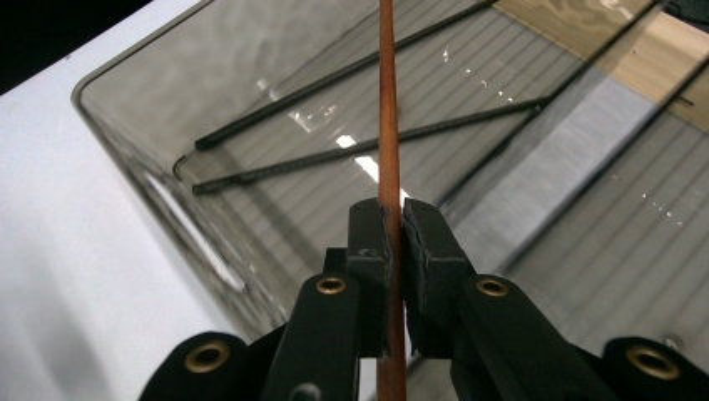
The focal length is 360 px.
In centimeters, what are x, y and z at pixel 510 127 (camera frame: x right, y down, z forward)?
(9.3, -4.3, 21.6)

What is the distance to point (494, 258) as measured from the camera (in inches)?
7.46

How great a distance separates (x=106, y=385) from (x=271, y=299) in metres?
0.095

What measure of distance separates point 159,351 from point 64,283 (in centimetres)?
7.7

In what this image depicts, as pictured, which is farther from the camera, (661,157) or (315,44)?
(315,44)

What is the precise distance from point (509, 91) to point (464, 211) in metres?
0.086

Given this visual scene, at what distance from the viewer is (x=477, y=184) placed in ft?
0.670

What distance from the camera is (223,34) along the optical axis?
0.652 feet

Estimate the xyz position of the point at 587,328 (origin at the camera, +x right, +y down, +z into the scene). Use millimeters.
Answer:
(112, 61, 172)

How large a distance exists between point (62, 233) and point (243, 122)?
131 millimetres

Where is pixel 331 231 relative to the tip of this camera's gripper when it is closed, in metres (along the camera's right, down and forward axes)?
(-0.021, 0.011, 0.091)

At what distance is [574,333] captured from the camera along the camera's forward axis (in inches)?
6.79

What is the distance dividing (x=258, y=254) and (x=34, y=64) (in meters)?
0.261

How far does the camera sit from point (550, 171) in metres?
0.206

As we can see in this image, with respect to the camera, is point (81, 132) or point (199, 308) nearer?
point (199, 308)

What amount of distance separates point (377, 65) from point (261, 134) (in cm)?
9.0

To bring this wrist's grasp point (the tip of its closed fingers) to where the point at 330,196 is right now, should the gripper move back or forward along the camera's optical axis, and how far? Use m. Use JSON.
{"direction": "forward", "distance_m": 0.100}

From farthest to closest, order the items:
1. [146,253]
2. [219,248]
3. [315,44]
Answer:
1. [315,44]
2. [146,253]
3. [219,248]

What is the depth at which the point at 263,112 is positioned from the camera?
0.767 feet

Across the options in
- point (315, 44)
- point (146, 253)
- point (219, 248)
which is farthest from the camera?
point (315, 44)

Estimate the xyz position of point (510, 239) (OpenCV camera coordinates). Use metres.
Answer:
(0.083, 0.021, 0.193)

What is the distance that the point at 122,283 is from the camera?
0.207 metres

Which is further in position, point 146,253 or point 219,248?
point 146,253

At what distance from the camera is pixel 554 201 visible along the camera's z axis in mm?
198

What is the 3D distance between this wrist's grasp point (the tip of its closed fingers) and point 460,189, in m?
0.106

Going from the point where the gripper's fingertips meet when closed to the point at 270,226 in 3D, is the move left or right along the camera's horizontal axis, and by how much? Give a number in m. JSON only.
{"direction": "left", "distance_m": 0.057}

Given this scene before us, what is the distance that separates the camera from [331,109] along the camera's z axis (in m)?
0.235
